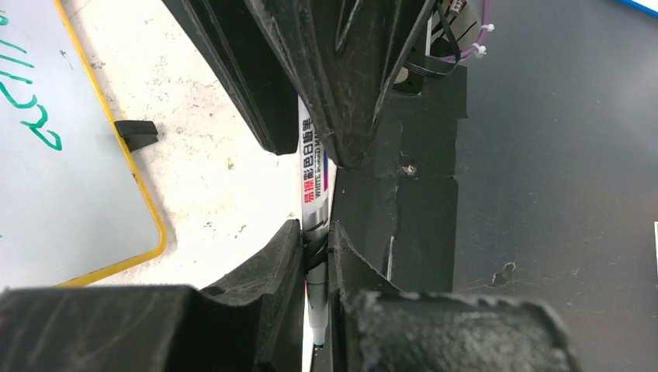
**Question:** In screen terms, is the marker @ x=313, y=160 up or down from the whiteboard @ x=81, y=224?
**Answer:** Up.

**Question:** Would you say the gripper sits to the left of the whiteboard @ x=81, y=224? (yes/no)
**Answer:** No.

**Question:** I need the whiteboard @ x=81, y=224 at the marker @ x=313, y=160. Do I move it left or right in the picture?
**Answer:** Right.

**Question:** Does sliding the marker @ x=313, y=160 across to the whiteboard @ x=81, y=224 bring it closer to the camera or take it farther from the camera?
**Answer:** Farther.

